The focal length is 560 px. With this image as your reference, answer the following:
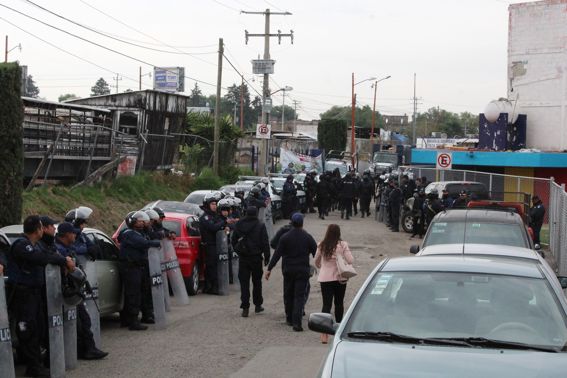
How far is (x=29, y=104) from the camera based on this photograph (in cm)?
2128

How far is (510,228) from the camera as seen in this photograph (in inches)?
377

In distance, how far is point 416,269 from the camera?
451 cm

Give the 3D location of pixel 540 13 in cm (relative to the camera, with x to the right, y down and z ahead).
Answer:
(1228, -836, 2694)

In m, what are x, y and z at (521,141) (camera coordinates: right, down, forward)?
(11.72, -2.34, 27.77)

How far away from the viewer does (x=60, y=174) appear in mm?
16797

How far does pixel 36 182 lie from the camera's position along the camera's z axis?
15672 millimetres

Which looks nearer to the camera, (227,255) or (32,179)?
(227,255)

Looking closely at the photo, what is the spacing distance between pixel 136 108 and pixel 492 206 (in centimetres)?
2154

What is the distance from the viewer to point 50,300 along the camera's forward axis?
19.9 feet

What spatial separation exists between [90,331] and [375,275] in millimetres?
4000

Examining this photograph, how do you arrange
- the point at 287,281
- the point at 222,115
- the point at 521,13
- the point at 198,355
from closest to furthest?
the point at 198,355 < the point at 287,281 < the point at 521,13 < the point at 222,115

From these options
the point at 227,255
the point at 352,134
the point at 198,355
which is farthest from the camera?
the point at 352,134

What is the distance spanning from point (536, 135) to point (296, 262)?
22944 millimetres

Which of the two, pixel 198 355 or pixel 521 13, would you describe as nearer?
pixel 198 355

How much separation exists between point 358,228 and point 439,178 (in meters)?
7.87

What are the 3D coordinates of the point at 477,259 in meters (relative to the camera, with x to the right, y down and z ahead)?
(1.61, 0.59, 4.70)

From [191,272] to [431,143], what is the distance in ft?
141

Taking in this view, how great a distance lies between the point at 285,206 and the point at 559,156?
12.1 metres

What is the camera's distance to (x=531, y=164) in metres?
24.8

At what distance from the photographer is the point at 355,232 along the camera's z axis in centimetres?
2000

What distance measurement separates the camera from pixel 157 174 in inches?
893

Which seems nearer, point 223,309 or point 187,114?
point 223,309
